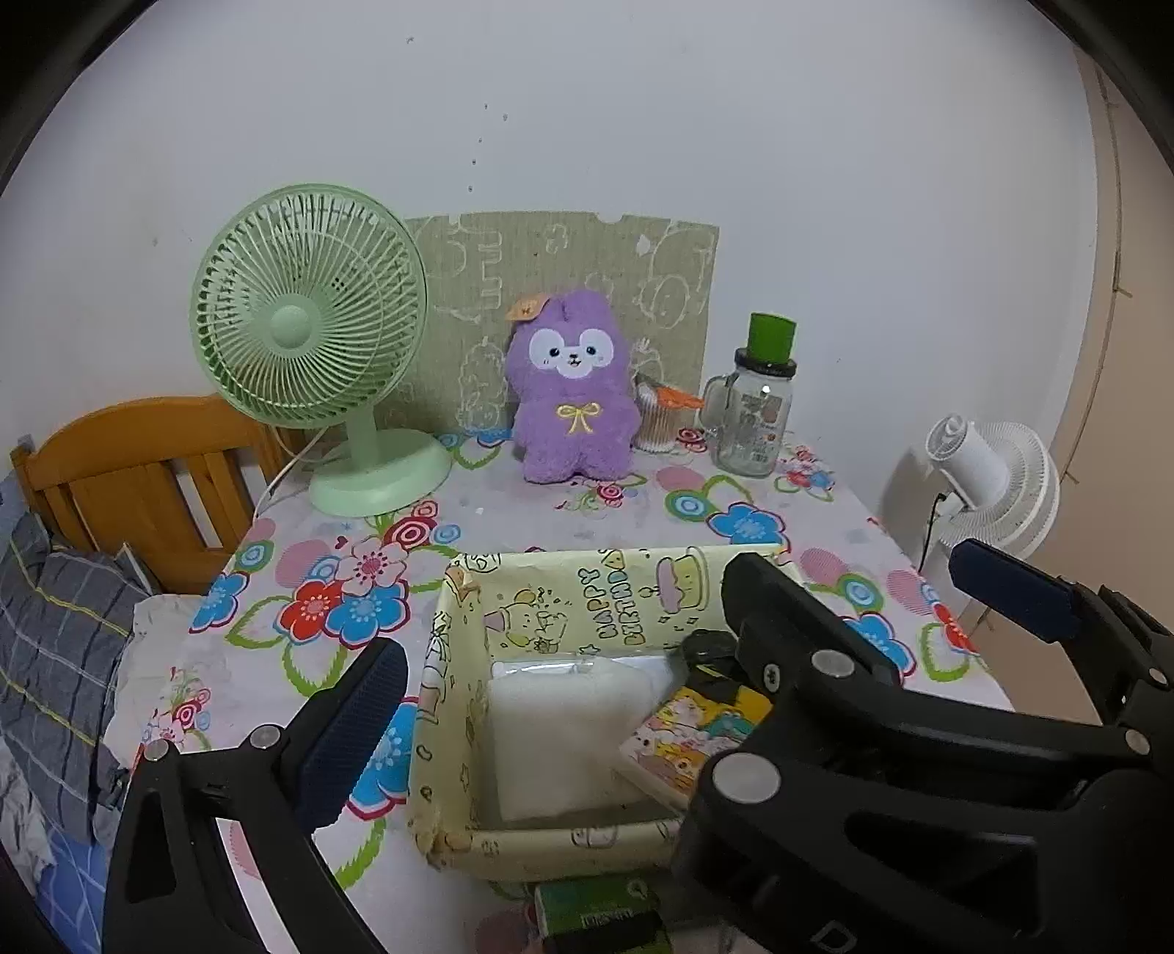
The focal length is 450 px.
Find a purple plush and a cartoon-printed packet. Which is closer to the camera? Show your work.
Purple plush: at (573, 397), depth ≈ 45.0 cm
Cartoon-printed packet: at (690, 734), depth ≈ 19.2 cm
Compare the depths: 19.2 < 45.0
Closer to the camera: cartoon-printed packet
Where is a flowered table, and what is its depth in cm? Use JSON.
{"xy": [529, 514], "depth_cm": 43.4}
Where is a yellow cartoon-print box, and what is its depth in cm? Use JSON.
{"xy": [441, 705], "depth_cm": 16.9}
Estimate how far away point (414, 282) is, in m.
0.302
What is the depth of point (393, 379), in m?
0.353
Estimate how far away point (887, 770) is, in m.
0.048
